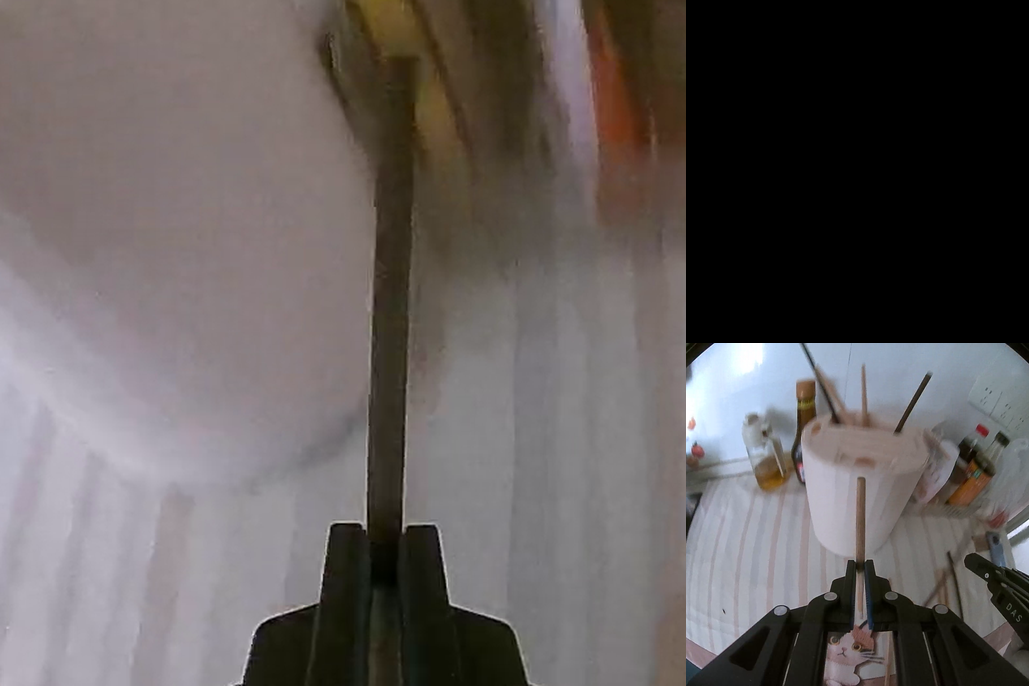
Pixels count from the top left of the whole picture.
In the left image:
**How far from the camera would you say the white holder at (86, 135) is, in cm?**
about 16.8 cm

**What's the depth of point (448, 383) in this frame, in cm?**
about 28.3 cm

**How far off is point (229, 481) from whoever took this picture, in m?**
about 0.281 m

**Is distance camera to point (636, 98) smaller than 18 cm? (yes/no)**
no

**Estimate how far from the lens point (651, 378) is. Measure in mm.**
about 257 mm

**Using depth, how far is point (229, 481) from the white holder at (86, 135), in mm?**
about 148 mm

